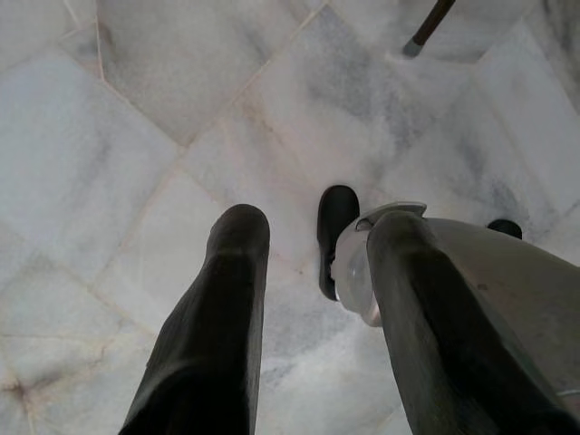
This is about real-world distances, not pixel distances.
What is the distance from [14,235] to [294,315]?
492 mm

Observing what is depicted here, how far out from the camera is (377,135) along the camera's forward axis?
2.029 ft

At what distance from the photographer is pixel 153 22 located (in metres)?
0.580

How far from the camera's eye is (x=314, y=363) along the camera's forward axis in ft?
2.143

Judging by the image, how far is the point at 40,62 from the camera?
57.6cm

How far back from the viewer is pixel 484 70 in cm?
61.4

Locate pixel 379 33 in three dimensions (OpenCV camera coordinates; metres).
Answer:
(0.142, -0.304, 0.598)

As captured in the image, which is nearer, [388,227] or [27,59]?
[388,227]

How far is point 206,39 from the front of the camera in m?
0.587

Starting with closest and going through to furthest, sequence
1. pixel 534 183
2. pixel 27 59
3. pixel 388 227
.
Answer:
pixel 388 227 < pixel 27 59 < pixel 534 183

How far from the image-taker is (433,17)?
523 millimetres

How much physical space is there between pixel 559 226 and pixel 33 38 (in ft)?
3.092

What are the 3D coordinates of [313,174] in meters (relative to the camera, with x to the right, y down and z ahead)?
(0.034, -0.074, 0.621)

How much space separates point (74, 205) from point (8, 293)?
18.9 cm

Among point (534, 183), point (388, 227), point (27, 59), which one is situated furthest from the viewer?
point (534, 183)

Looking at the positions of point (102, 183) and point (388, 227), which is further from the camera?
point (102, 183)

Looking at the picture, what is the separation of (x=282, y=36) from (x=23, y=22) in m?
0.406

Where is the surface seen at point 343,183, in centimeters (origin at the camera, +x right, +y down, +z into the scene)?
(8.7, -6.0, 62.5)

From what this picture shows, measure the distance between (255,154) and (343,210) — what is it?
0.570ft

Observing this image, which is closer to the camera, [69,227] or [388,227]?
[388,227]

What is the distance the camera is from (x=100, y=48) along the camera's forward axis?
57.9 cm

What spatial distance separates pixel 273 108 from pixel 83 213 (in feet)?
1.187

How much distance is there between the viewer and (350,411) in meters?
0.666
